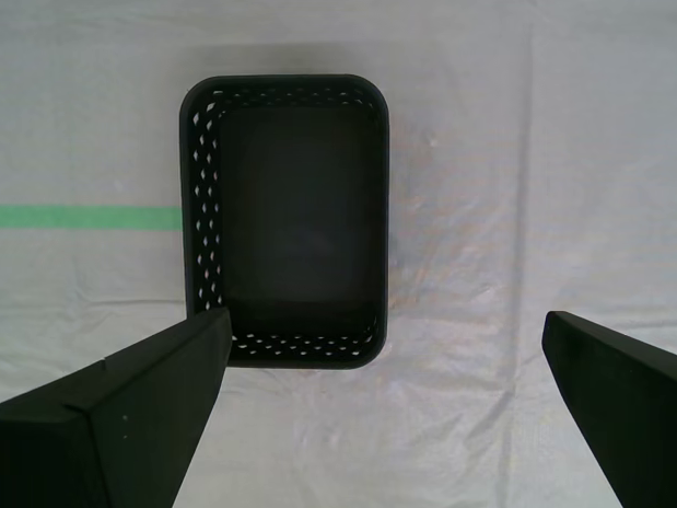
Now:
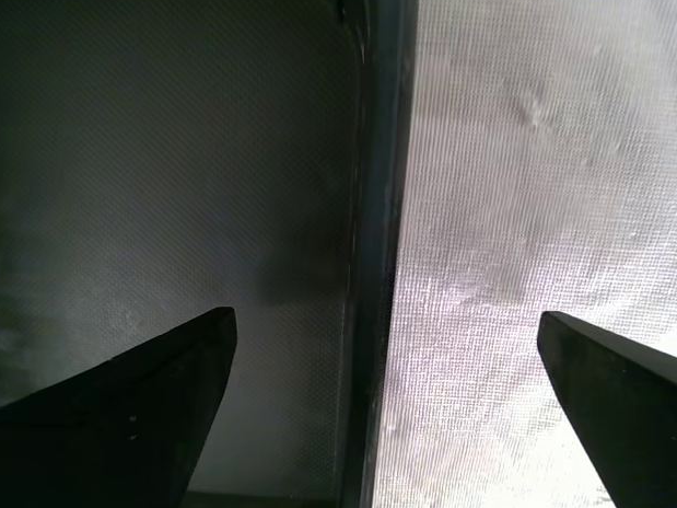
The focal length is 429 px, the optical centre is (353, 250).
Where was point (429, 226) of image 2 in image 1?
[402, 181]
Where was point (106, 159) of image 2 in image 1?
[291, 165]
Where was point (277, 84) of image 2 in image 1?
[349, 138]
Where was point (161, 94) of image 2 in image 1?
[311, 143]
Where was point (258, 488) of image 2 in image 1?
[343, 297]
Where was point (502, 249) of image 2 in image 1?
[428, 187]
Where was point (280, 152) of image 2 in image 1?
[350, 159]
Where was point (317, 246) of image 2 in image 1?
[364, 191]
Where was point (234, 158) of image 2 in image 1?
[335, 162]
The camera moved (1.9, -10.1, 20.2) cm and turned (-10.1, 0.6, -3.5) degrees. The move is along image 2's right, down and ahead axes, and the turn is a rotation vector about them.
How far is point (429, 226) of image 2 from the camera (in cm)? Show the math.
In image 1: (402, 181)
Lens distortion: small
Corrected for the turn = (402, 181) rotated by (10.1, -0.6, 3.5) degrees = (406, 104)
Disparity in y = 104 - 226 = -122 px
Pixels from centre = 104 - 250 = -146 px
Depth = (focal length * move down - pixels from centre * move ahead) / disparity = (429 * (-10.1) - (-146) * 20.2) / (-122) = (-4332.9 - (-2949.2)) / (-122) = -1383.7 / (-122) = 11.3 cm
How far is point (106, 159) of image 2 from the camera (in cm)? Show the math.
In image 1: (291, 165)
Lens distortion: small
Corrected for the turn = (291, 165) rotated by (10.1, -0.6, 3.5) degrees = (291, 78)
Disparity in x = 291 - 106 = 185 px
Pixels from centre = 291 - 353 = -62 px
Depth = (focal length * move right - pixels from centre * move ahead) / disparity = (429 * 1.9 - (-62) * 20.2) / 185 = (815.1 - (-1252.4)) / 185 = 2067.5 / 185 = 11.2 cm
